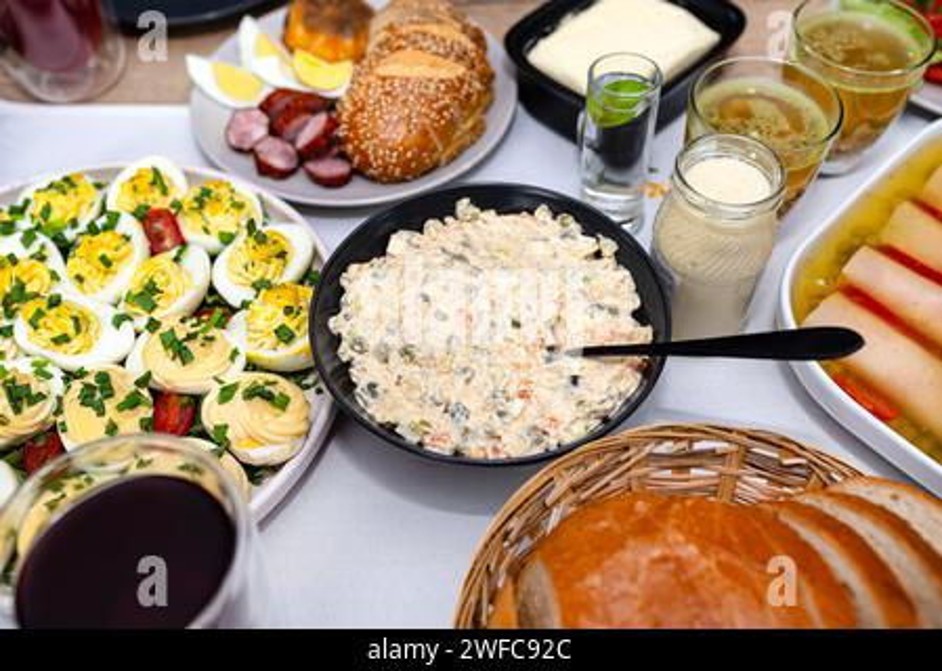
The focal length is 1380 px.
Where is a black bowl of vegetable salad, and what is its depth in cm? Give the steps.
Position in the image: (445, 208)
Endpoints: (311, 326), (664, 288)
Apparent size = √((664 − 311)² + (326 − 288)²) = 355 px
Actual size ≈ 20.0 cm
Depth = focal length × actual size / apparent size = 1380 × 20.0 / 355 = 77.7 cm
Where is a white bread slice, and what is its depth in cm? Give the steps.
Position in the image: (852, 565)
Endpoints: (789, 502), (909, 625)
Apparent size = √((909 − 789)² + (625 − 502)²) = 172 px
Actual size ≈ 8.0 cm
Depth = focal length × actual size / apparent size = 1380 × 8.0 / 172 = 64.2 cm
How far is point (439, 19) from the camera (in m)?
0.937
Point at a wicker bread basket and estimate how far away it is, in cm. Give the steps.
Position in the image: (640, 470)
Endpoints: (481, 546), (842, 462)
Apparent size = √((842 − 481)² + (546 − 462)²) = 371 px
Actual size ≈ 18.9 cm
Depth = focal length × actual size / apparent size = 1380 × 18.9 / 371 = 70.3 cm
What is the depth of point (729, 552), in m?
0.646
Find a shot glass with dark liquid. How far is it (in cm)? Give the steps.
Position in the image: (619, 135)
Endpoints: (615, 219), (624, 53)
Apparent size = √((624 − 615)² + (219 − 53)²) = 166 px
Actual size ≈ 10.1 cm
Depth = focal length × actual size / apparent size = 1380 × 10.1 / 166 = 84.0 cm
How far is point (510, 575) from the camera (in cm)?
68.5
